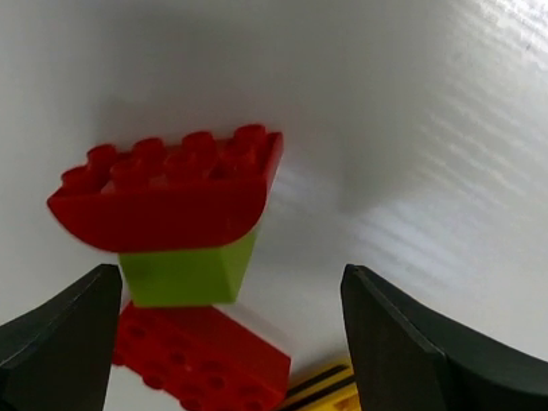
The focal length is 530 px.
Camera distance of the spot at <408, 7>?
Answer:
The camera is 134 mm from the spot at <408, 7>.
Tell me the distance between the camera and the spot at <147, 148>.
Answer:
That's 153 mm.
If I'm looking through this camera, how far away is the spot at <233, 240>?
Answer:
It's roughly 139 mm from the lens.
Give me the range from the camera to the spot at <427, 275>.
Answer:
It's about 172 mm away.
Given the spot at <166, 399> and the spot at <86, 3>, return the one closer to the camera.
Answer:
The spot at <86, 3>, by the look of it.
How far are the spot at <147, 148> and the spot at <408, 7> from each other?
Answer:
My estimate is 80 mm.
